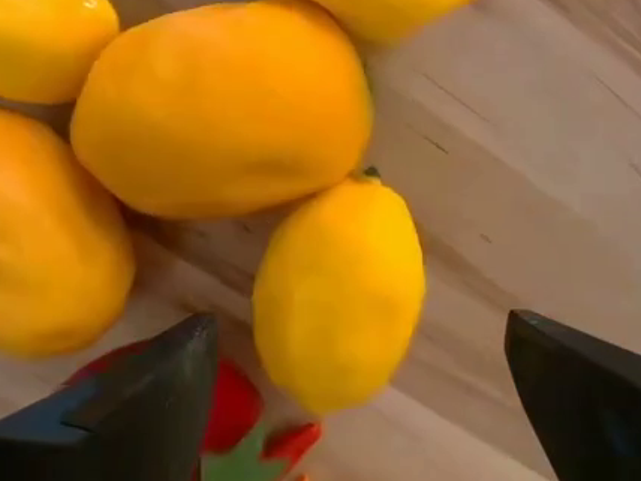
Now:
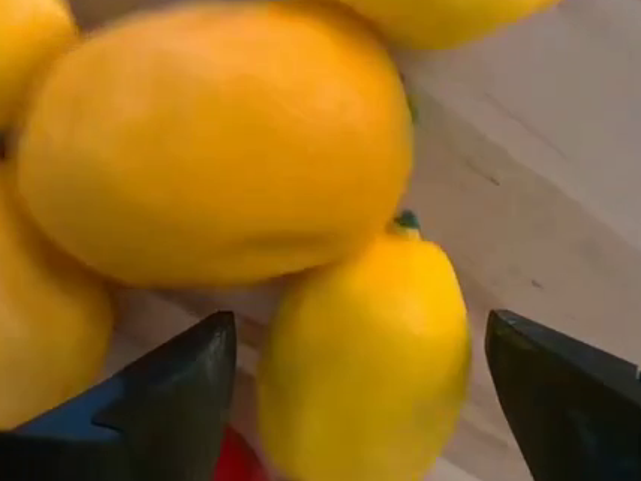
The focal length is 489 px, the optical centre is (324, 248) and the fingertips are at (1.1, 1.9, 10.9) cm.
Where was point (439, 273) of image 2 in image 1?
[396, 208]
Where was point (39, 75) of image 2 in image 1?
[92, 58]
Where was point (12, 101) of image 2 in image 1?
[71, 78]
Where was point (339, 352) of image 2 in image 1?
[317, 274]
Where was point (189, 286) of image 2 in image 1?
[202, 212]
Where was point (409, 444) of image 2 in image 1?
[378, 355]
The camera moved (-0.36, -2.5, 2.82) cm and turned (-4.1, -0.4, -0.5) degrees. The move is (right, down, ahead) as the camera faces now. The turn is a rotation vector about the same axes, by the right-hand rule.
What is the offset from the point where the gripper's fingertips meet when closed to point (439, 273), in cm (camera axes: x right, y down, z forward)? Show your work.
Same point in image 1: (396, 208)
Lens distortion: small
Corrected for the turn = (396, 208) rotated by (4.1, 0.4, 0.5) degrees = (401, 173)
Parallax in y = 173 - 273 = -100 px
Pixels from centre = 173 - 248 = -75 px
Depth = (focal length · move down - pixels from centre · move ahead) / parallax = (489 · (-2.5) - (-75) · 2.82) / (-100) = (-1222.5 - (-211.5)) / (-100) = -1011 / (-100) = 10.1 cm
Right of the camera = (x - centre x) · depth / focal length = (439 - 324) · 10.1 / 489 = 2.4 cm
Down from the camera = (y - centre y) · depth / focal length = (273 - 248) · 10.1 / 489 = 0.5 cm
Offset = (right, down, depth) - fingertips = (2.4, 0.5, 10.1) - (1.1, 1.9, 10.9) = (1.3, -1.4, -0.8) cm
Would the fingertips close on that exact spot? maybe
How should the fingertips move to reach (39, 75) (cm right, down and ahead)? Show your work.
Same point in image 1: (92, 58)
Lens distortion: small
Corrected for the turn = (92, 58) rotated by (4.1, 0.4, 0.5) degrees = (91, 15)
Parallax in y = 15 - 75 = -60 px
Pixels from centre = 15 - 248 = -233 px
Depth = (focal length · move down - pixels from centre · move ahead) / parallax = (489 · (-2.5) - (-233) · 2.82) / (-60) = (-1222.5 - (-657.06)) / (-60) = -565.44 / (-60) = 9.4 cm
Right of the camera = (x - centre x) · depth / focal length = (39 - 324) · 9.4 / 489 = -5.5 cm
Down from the camera = (y - centre y) · depth / focal length = (75 - 248) · 9.4 / 489 = -3.3 cm
Offset = (right, down, depth) - fingertips = (-5.5, -3.3, 9.4) - (1.1, 1.9, 10.9) = (-6.6, -5.2, -1.5) cm
Would the fingertips close on that exact spot? no
